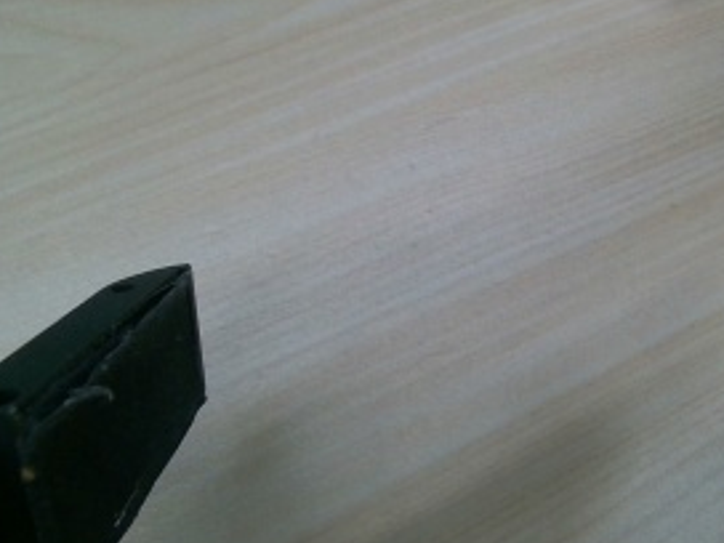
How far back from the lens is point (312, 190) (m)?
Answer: Close to 0.138m.
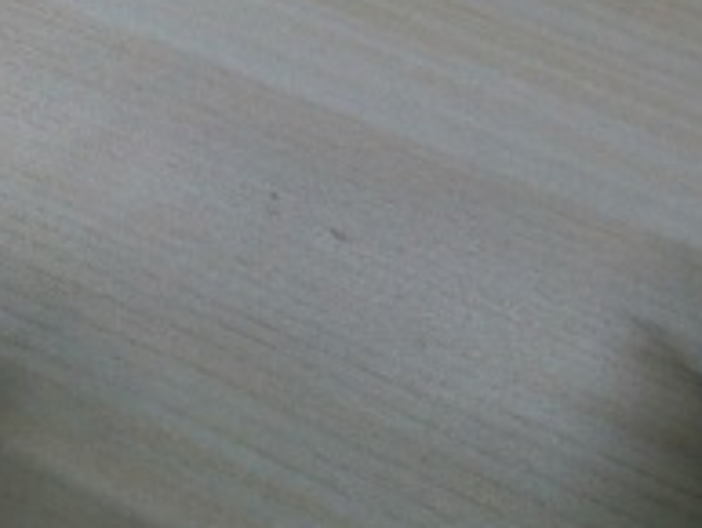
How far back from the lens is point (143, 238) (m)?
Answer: Close to 0.106m.
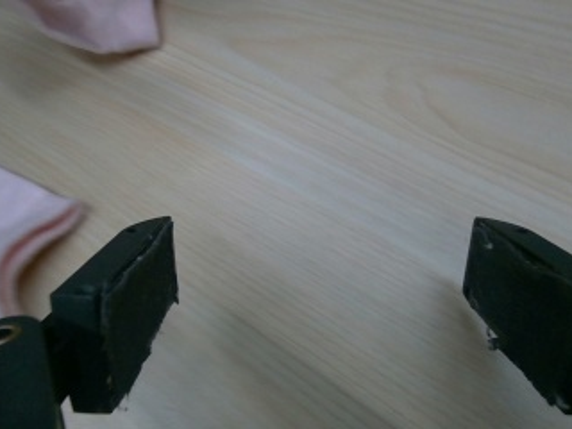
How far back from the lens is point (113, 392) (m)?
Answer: Close to 0.065m.
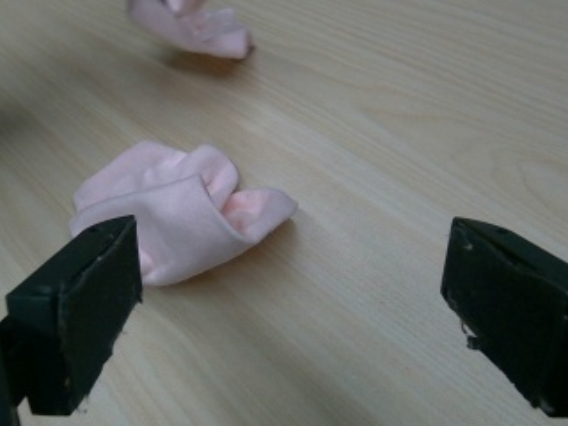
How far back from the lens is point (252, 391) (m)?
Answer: Close to 0.160m.
